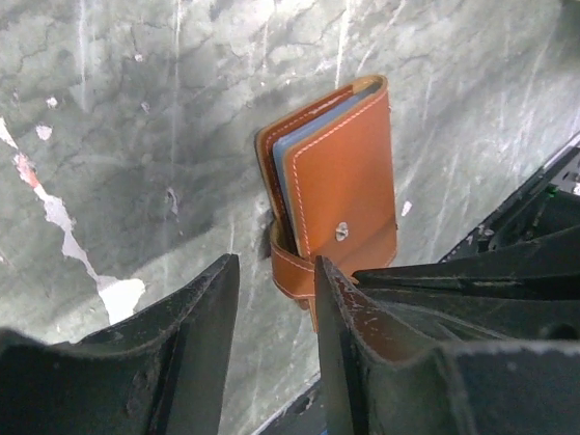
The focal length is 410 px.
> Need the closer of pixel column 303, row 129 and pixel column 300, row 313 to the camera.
Pixel column 303, row 129
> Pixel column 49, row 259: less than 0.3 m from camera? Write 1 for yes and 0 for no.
1
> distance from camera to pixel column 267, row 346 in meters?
0.215 m
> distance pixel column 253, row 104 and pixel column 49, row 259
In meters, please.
0.090 m
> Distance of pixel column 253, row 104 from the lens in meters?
0.158 m
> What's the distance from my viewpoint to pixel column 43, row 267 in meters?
0.129 m
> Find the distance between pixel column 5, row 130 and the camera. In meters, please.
0.110 m
